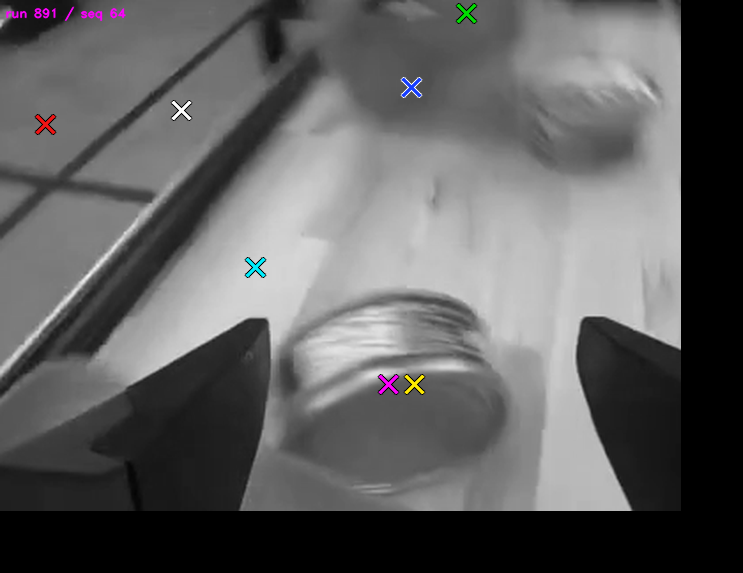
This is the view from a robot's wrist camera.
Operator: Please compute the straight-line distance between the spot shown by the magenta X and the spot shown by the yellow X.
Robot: 0.9 centimetres
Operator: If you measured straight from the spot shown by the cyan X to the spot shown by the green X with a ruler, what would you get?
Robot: 20.3 centimetres
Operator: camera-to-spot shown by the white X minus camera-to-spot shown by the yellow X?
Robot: 215.2 centimetres
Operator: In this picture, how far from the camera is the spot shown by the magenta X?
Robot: 18.6 centimetres
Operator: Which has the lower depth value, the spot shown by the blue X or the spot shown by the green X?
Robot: the spot shown by the green X
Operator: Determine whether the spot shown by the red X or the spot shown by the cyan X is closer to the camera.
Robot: the spot shown by the cyan X
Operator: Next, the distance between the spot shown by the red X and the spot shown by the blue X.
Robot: 236.8 centimetres
